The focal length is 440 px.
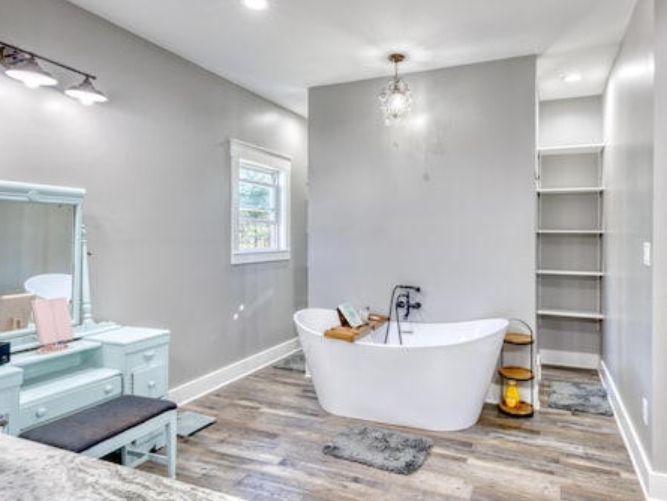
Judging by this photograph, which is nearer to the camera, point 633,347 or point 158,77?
point 633,347

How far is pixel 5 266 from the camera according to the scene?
2529mm

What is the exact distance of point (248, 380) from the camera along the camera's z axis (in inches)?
168

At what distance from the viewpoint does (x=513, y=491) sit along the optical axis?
2.34m

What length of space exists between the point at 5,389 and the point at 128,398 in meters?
0.56

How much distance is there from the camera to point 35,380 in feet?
8.21

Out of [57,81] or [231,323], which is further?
[231,323]

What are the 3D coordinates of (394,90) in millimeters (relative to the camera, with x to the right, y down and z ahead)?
(484, -1239, 3389)

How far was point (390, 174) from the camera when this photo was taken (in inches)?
156

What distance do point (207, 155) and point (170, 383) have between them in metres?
1.92

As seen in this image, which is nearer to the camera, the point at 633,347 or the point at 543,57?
the point at 633,347

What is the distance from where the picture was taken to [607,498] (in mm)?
2227

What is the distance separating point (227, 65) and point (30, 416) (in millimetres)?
2880

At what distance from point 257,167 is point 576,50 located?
3.08m

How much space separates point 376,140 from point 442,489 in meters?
2.82

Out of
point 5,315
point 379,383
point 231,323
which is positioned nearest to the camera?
point 5,315

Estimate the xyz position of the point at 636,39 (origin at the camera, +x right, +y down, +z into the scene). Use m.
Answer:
(1.88, -1.31, 2.61)

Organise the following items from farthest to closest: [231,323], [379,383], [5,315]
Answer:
[231,323], [379,383], [5,315]

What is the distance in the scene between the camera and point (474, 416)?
10.3ft

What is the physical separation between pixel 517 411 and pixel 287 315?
271cm

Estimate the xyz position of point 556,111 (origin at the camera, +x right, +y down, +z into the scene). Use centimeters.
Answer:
(244, -151, 464)

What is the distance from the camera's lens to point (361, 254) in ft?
13.5

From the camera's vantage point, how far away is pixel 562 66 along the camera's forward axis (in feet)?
12.0
